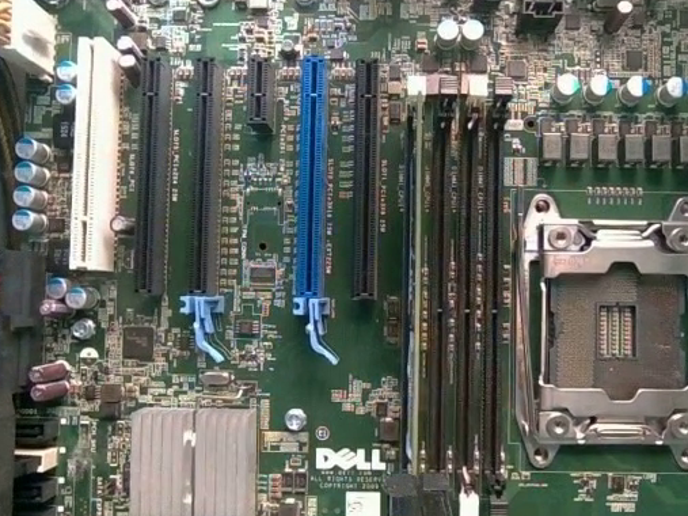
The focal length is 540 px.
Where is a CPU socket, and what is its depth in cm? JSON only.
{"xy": [611, 302], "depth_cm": 20.1}
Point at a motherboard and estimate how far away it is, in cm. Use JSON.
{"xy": [379, 223], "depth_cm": 20.6}
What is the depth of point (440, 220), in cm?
20.5
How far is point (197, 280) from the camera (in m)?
0.20
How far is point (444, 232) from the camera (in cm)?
20.3
